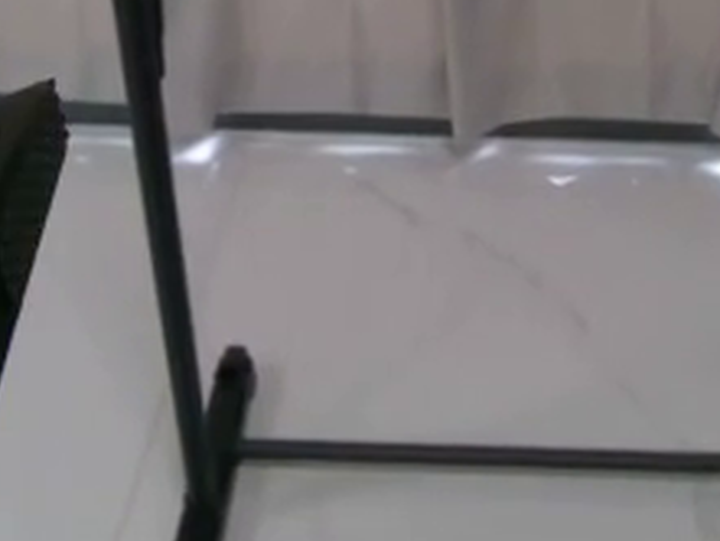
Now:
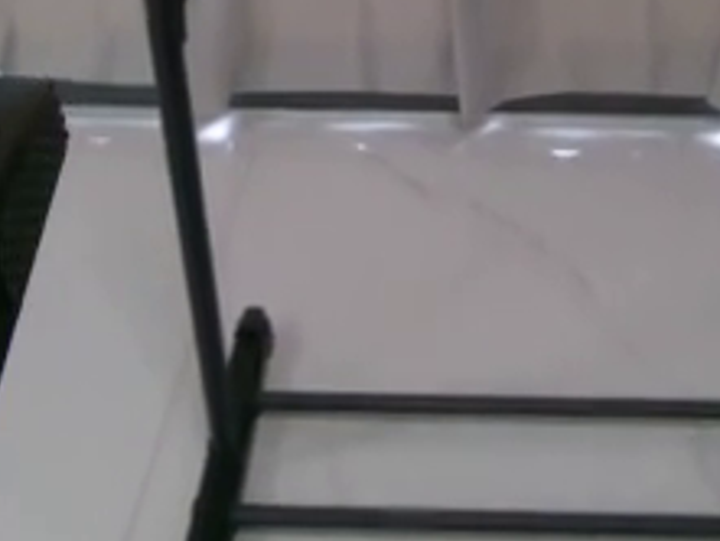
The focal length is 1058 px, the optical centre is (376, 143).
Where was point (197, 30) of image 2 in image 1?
[177, 50]
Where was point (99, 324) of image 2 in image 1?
[72, 361]
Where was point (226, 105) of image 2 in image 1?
[211, 126]
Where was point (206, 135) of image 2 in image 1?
[186, 156]
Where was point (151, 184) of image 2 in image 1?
[126, 210]
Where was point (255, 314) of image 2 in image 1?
[237, 353]
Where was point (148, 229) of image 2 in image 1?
[126, 258]
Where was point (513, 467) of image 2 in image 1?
[506, 525]
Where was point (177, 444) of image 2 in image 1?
[151, 499]
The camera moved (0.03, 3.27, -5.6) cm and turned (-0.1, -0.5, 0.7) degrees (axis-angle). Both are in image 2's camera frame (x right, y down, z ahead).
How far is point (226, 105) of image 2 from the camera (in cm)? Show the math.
Match in image 1: (211, 126)
Lens distortion: small
With the camera's turn undone = (211, 126) rotated by (0.1, 0.5, -0.7) degrees = (220, 126)
Disparity in y = 126 − 105 = 21 px
Pixels from centre = 126 − 143 = -17 px
Depth = (focal length × move down − pixels from centre × move ahead) / disparity = (1058 × 3.27 − (-17) × (-5.6)) / 21 = (3459.66 − 95.2) / 21 = 3364.46 / 21 = 160.2 cm
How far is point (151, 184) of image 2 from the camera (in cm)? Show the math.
Match in image 1: (126, 210)
Lens distortion: small
With the camera's turn undone = (126, 210) rotated by (0.1, 0.5, -0.7) degrees = (137, 211)
Disparity in y = 211 − 184 = 27 px
Pixels from centre = 211 − 143 = 68 px
Depth = (focal length × move down − pixels from centre × move ahead) / disparity = (1058 × 3.27 − 68 × (-5.6)) / 27 = (3459.66 − (-380.8)) / 27 = 3840.46 / 27 = 142.2 cm
